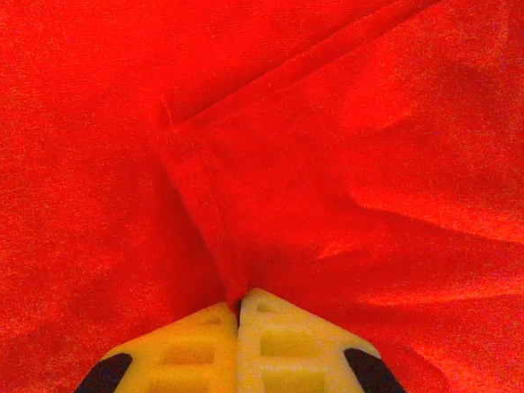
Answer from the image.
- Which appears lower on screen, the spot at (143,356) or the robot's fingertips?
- The spot at (143,356).
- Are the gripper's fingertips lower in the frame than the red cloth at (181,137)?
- Yes.
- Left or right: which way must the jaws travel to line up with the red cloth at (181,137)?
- Left.
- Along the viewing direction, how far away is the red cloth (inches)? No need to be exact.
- 3 inches.
